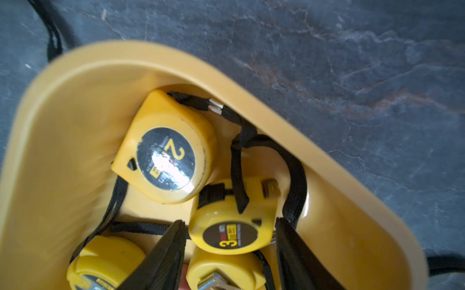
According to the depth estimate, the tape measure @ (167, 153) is 9.1 centimeters from the camera.
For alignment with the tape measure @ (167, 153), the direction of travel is left.
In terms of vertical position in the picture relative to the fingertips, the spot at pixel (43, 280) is further down.
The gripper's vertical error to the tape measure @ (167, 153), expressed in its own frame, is 4.1 centimeters up.
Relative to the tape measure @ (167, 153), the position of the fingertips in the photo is lower.
